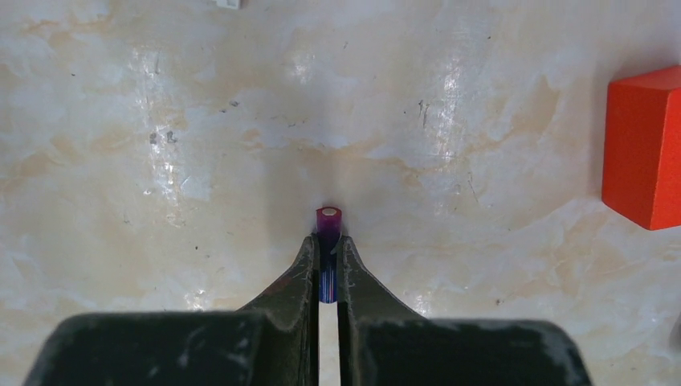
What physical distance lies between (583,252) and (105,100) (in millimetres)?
207

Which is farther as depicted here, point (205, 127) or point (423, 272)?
point (423, 272)

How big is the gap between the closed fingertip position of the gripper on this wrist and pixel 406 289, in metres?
0.044

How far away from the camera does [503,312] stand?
168 millimetres

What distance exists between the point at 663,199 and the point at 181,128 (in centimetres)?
17.2

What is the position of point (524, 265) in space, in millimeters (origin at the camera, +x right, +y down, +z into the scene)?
(84, 32, 157)

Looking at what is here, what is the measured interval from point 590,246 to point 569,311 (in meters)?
0.037

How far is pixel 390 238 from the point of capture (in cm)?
15.1

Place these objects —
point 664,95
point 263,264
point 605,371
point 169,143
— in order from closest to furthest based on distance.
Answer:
point 664,95 → point 169,143 → point 263,264 → point 605,371

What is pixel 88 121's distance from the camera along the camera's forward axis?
0.129 metres

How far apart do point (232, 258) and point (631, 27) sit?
0.573 feet

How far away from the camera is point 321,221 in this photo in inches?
5.59

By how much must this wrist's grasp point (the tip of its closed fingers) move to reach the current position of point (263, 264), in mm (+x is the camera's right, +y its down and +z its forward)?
(-31, 10, 6)

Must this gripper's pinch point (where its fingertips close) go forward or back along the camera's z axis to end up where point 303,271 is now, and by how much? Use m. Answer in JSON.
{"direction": "back", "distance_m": 0.046}

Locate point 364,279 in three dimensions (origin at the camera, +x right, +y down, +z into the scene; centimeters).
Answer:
(0.6, 2.3, 9.7)

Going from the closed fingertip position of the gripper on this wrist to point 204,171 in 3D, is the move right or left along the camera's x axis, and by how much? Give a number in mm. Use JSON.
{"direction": "left", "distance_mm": 50}

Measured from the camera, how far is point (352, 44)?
119 mm

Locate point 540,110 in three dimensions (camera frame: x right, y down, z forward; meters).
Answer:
(0.075, -0.032, 0.129)

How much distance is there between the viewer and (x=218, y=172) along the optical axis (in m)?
0.138

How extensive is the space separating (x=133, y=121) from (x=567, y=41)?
0.159 m

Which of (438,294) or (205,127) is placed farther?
(438,294)

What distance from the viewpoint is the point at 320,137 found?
13.3 cm

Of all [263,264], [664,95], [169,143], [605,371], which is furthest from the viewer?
[605,371]

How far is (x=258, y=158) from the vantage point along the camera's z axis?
0.136m

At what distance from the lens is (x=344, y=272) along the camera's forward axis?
0.338 feet

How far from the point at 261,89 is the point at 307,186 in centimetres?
4.1

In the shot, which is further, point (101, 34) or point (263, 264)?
point (263, 264)
